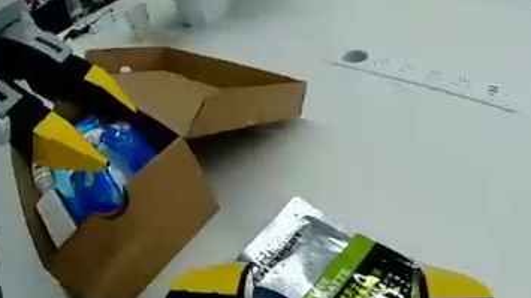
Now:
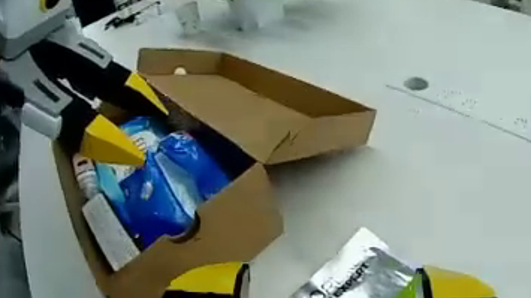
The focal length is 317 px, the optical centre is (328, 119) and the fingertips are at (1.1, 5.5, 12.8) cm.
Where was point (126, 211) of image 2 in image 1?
[76, 204]
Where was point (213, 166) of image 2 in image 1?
[145, 148]
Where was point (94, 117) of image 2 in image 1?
[46, 115]
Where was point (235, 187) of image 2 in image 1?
[159, 161]
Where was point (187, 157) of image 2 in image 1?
[124, 144]
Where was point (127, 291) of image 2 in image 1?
[70, 270]
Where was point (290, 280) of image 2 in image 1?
[223, 254]
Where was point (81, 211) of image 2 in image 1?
[35, 207]
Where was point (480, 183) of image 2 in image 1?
[420, 144]
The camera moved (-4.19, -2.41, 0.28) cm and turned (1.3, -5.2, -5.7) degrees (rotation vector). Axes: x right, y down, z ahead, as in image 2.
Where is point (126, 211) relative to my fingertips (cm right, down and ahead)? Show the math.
Same point in image 1: (76, 204)
Lens distortion: too large to triangulate
Estimated depth: about 26.8 cm
Right of the camera: about -20.8 cm
Down from the camera: about 9.5 cm
From the fingertips = (right, down, depth) - fingertips = (-20.8, 9.5, 26.8) - (1.1, 5.5, 12.8) = (-21.9, 4.0, 14.0) cm
Would closing now pinch that exact spot? no
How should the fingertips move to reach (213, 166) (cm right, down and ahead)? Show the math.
Same point in image 1: (145, 148)
Lens distortion: too large to triangulate
Estimated depth: about 26.3 cm
Right of the camera: about -10.1 cm
Down from the camera: about 4.1 cm
From the fingertips = (right, down, depth) - fingertips = (-10.1, 4.1, 26.3) - (1.1, 5.5, 12.8) = (-11.2, -1.4, 13.5) cm
Would closing now pinch that exact spot? no
